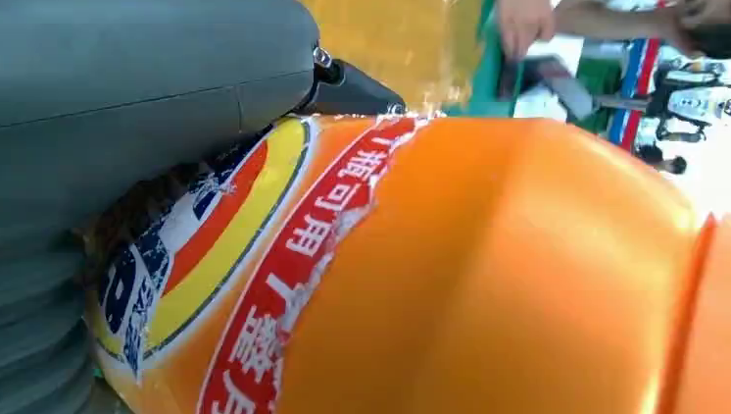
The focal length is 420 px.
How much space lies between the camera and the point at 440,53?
50.9 centimetres

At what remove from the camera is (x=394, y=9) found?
0.425 meters

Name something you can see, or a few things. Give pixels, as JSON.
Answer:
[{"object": "held bottle", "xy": [241, 284]}]

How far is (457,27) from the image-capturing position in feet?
1.746

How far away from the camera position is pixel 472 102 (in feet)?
2.017

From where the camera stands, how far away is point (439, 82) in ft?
1.705

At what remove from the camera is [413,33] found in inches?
17.98
